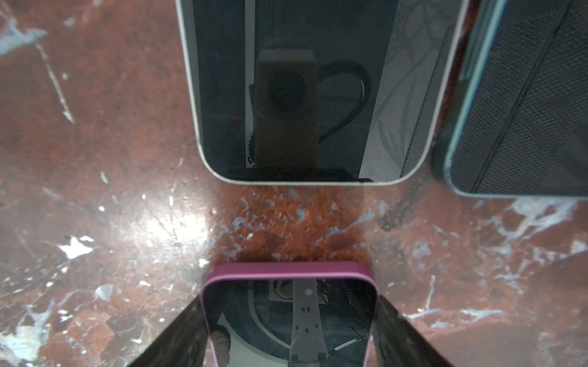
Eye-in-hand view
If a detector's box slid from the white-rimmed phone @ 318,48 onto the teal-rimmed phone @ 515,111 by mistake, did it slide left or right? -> right
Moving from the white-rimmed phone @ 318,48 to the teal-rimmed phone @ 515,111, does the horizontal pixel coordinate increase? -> yes
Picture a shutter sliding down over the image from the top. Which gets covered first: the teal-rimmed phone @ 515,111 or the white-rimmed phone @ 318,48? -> the white-rimmed phone
